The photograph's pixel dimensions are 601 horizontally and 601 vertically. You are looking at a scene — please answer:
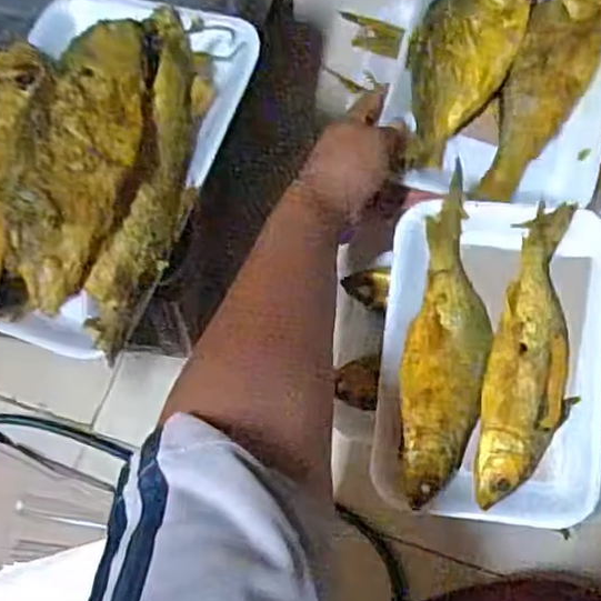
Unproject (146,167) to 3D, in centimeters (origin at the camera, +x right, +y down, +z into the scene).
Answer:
(-8.0, -6.8, 41.2)

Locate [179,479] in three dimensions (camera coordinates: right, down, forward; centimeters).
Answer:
(-4.2, 6.3, 26.5)

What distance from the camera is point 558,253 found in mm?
454

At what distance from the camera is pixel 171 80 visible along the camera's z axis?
44.2 centimetres

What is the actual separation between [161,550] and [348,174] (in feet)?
0.873

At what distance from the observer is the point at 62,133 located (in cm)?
39.3

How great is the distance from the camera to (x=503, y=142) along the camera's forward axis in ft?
1.658

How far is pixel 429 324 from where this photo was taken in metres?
0.449

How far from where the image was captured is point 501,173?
1.642ft

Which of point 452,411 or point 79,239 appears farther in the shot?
point 452,411

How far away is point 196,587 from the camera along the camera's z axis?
22.3 centimetres

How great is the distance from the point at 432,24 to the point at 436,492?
0.318 m

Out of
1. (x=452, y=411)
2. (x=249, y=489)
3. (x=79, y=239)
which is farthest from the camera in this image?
(x=452, y=411)

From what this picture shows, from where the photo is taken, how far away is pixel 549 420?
1.387ft

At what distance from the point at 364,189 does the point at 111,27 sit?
161 millimetres

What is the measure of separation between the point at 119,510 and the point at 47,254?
6.34 inches

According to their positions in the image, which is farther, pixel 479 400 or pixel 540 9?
pixel 540 9

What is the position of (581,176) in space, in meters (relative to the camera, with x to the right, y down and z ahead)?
(0.186, -0.081, 0.499)

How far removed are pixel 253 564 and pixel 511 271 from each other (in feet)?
0.938

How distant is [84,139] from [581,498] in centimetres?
32.6

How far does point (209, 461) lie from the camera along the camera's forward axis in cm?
26.8

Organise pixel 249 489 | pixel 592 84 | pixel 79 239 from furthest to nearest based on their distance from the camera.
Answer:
1. pixel 592 84
2. pixel 79 239
3. pixel 249 489
